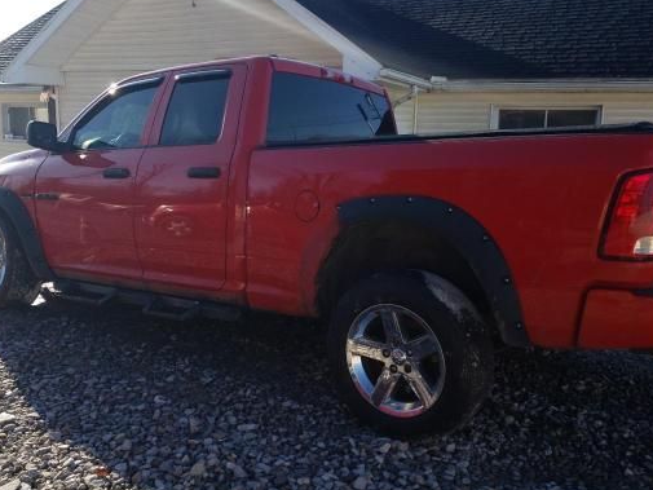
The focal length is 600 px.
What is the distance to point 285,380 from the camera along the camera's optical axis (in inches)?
151

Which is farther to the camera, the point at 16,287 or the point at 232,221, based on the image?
the point at 16,287

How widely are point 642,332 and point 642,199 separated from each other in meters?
0.56

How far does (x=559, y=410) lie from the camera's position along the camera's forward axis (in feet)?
11.2

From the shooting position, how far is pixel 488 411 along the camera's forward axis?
134 inches

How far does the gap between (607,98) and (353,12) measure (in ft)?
18.0

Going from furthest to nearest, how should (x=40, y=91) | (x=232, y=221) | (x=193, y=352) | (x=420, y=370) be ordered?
(x=40, y=91) → (x=193, y=352) → (x=232, y=221) → (x=420, y=370)

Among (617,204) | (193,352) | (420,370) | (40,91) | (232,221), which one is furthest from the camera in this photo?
(40,91)

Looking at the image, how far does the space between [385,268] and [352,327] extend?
40 centimetres

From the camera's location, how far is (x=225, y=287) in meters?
3.70

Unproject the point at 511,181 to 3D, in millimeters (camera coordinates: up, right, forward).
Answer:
(282, 822, 2658)

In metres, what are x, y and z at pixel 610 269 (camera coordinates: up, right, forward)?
(-0.10, 1.19, 2.51)

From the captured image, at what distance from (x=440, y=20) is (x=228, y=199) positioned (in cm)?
970

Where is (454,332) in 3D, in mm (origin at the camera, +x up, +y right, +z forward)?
(-412, 601, 2833)

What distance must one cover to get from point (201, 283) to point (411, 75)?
629 cm

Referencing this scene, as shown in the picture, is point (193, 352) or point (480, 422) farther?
point (193, 352)

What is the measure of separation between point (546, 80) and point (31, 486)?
878 centimetres

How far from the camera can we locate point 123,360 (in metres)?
4.19

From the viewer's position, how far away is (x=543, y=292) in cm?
267

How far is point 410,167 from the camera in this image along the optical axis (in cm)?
294

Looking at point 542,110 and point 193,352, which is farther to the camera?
point 542,110

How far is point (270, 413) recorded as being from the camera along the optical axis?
11.2ft

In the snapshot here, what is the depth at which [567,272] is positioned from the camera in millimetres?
2593
